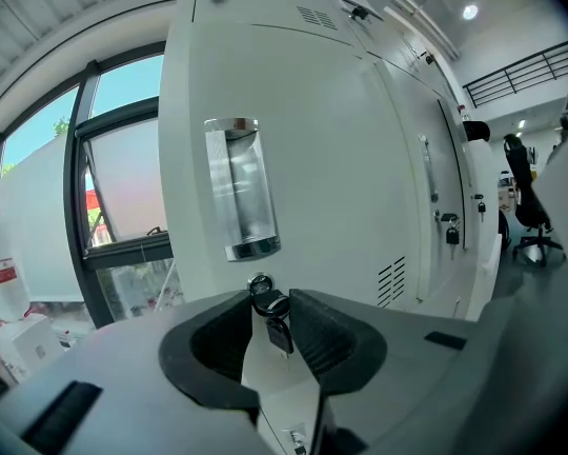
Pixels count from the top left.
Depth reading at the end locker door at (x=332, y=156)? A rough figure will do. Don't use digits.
fourteen centimetres

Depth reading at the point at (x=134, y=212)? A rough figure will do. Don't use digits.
seventy-eight centimetres

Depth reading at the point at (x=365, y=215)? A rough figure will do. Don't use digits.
fifteen centimetres

